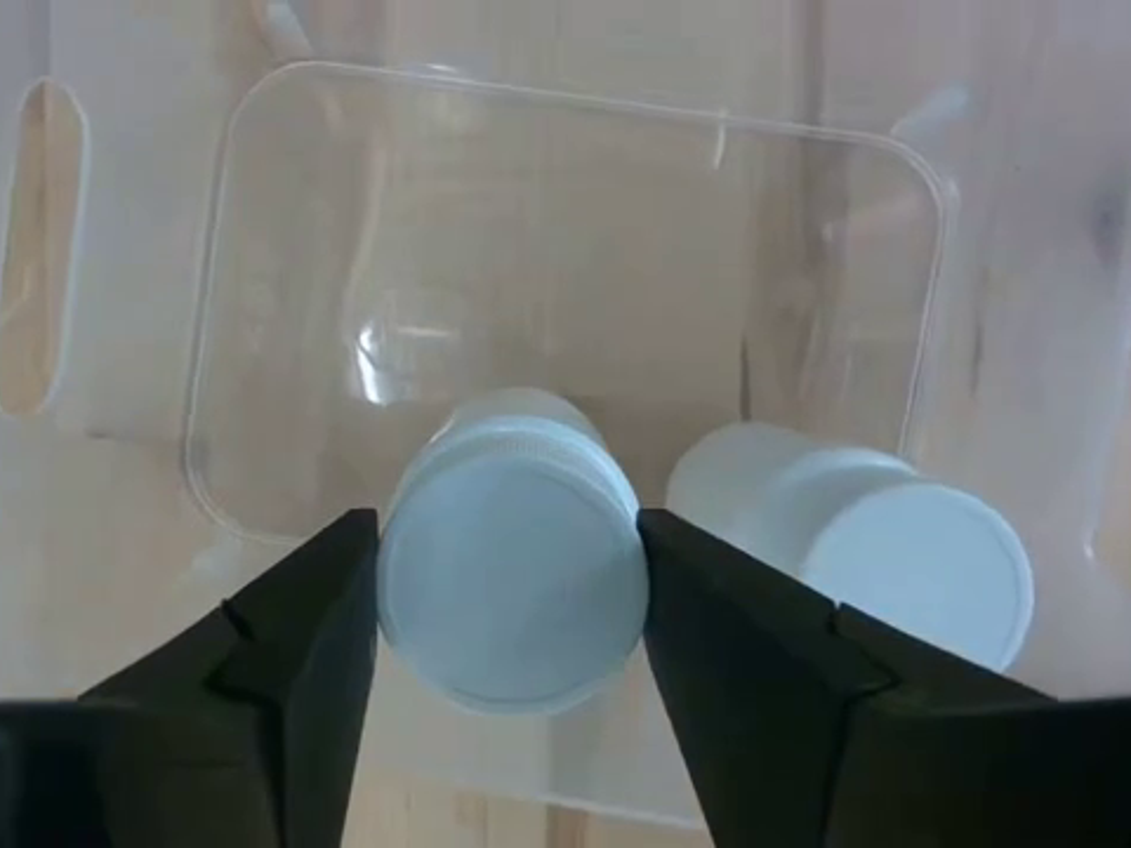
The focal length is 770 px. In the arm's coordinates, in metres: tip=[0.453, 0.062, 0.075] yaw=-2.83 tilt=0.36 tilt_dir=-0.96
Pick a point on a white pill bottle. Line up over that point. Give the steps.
White pill bottle: at (512, 585)
Spot straight below the gripper: (527, 555)
Offset right in the picture ≈ -0.002 m
Offset up in the picture ≈ -0.003 m
Picture right, in the arm's axes = (cos(yaw), sin(yaw)) = (cos(-2.83), sin(-2.83)) = (-0.952, -0.307)
Picture up, in the arm's axes = (-sin(yaw), cos(yaw)) = (0.307, -0.952)
Move = offset right × picture right + offset up × picture up = -0.002 × (-0.952, -0.307) + (-0.003) × (0.307, -0.952) = (0.001, 0.003) m
Goal = tip + move = (0.453, 0.062) + (0.001, 0.003) = (0.454, 0.065) m
Length of the move = √(0.001² + 0.003²) = 0.003 m
Lined up to begin with (within 0.02 m)? 0.003 < 0.02, so yes
